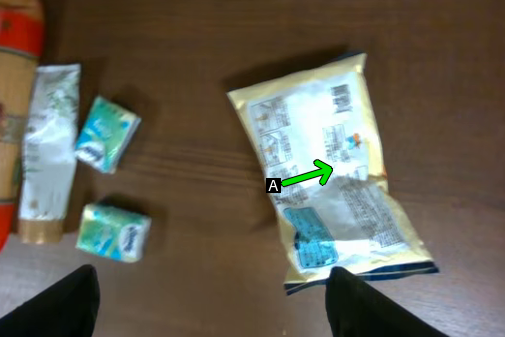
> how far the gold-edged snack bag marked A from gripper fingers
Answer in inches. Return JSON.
{"answer_in": 9.5}
